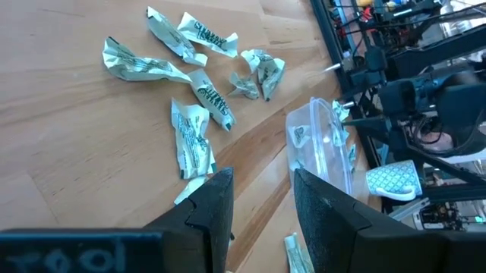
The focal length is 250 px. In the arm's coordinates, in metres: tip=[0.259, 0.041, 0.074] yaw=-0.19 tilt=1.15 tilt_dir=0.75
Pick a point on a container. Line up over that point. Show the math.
Container: pixel (314, 131)
Where the gripper would land: (158, 206)
Offset right in the image: about 0.158 m
Offset up in the image: about 0.107 m
Image right, in the arm's axes = (cos(yaw), sin(yaw)) = (cos(-0.19), sin(-0.19)) = (0.982, -0.189)
Image up, in the arm's axes = (-sin(yaw), cos(yaw)) = (0.189, 0.982)
Move = offset right * image right + offset up * image up = 0.158 * (0.982, -0.189) + 0.107 * (0.189, 0.982) = (0.175, 0.075) m
Goal = tip + move = (0.259, 0.041) + (0.175, 0.075) = (0.434, 0.116) m
Distance to move = sqrt(0.175^2 + 0.075^2) = 0.190 m
Already lined up (within 0.02 m)? 0.190 >= 0.02, so no
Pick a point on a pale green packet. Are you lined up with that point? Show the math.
Pale green packet: pixel (130, 67)
Where the gripper would land: (158, 206)
Offset right in the image: about -0.043 m
Offset up in the image: about 0.078 m
Image right, in the arm's axes = (cos(yaw), sin(yaw)) = (cos(-0.19), sin(-0.19)) = (0.982, -0.189)
Image up, in the arm's axes = (-sin(yaw), cos(yaw)) = (0.189, 0.982)
Move = offset right * image right + offset up * image up = -0.043 * (0.982, -0.189) + 0.078 * (0.189, 0.982) = (-0.027, 0.085) m
Goal = tip + move = (0.259, 0.041) + (-0.027, 0.085) = (0.232, 0.126) m
Distance to move = sqrt((-0.027)^2 + 0.085^2) = 0.089 m
Lined up (within 0.02 m)? 0.089 >= 0.02, so no
